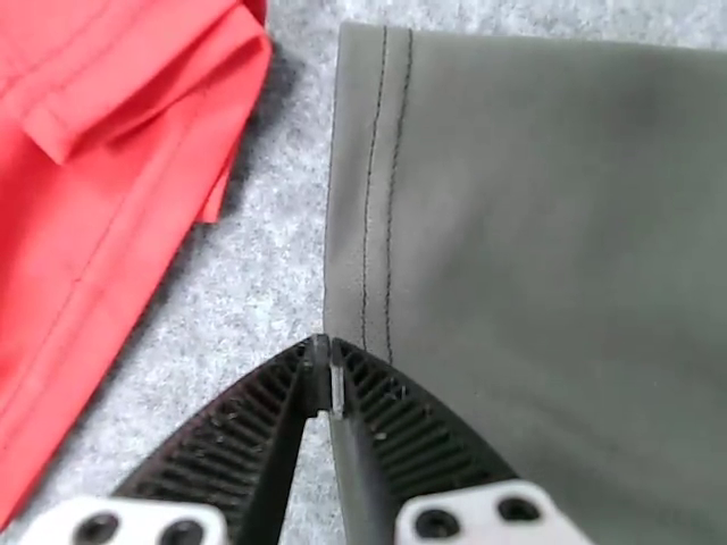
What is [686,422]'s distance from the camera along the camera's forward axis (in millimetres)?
137

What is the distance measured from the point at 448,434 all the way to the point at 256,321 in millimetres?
72

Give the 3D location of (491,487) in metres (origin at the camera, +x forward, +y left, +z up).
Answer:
(0.079, -0.021, -0.034)

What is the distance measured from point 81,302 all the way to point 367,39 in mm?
102

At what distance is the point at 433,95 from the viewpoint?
13.5 cm

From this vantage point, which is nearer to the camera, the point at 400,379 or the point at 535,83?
the point at 400,379

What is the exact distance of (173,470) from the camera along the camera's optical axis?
8.4 cm

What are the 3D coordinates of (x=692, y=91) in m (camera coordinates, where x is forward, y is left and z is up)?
(0.134, -0.088, 0.045)

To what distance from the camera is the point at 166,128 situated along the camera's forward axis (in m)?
0.129

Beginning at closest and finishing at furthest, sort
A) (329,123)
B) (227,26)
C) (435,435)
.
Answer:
(435,435) → (227,26) → (329,123)

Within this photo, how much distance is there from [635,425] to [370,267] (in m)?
0.082

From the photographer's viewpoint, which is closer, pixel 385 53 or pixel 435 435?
pixel 435 435

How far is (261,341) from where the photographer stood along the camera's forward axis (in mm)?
148

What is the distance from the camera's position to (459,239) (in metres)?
0.137

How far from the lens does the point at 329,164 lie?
14.3cm

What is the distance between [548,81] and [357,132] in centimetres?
5.1

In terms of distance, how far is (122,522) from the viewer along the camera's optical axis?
0.071 meters

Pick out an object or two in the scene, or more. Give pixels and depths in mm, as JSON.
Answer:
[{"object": "olive shirt", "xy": [546, 227], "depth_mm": 137}, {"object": "red shirt", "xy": [102, 170], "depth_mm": 129}]
